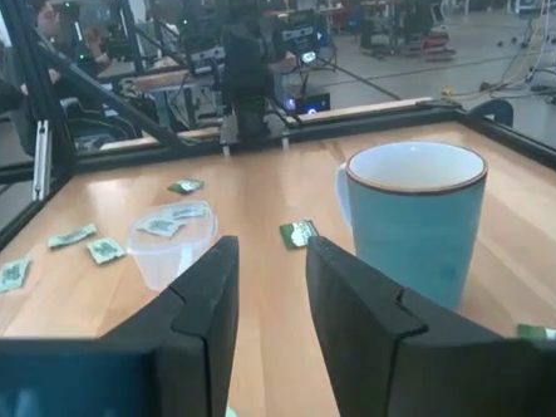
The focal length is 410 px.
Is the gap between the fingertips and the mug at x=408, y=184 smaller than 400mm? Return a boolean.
True

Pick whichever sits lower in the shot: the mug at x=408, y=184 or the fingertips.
The fingertips

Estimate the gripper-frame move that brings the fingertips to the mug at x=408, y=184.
99mm to the right / 32mm down / 152mm forward

